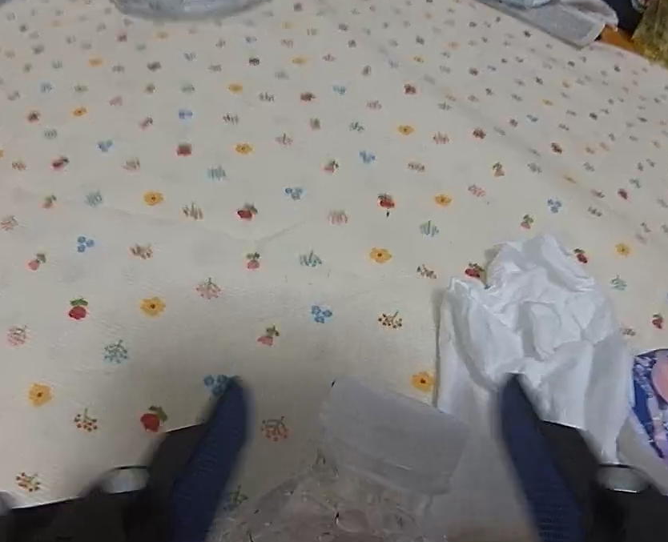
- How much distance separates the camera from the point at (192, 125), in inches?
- 8.3 in
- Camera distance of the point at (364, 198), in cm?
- 19.6 cm
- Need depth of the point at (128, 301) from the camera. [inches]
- 5.9 in
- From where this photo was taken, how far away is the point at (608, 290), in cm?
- 18.5 cm
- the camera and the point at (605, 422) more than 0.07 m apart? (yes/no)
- Yes
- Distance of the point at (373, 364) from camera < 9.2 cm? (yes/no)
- No
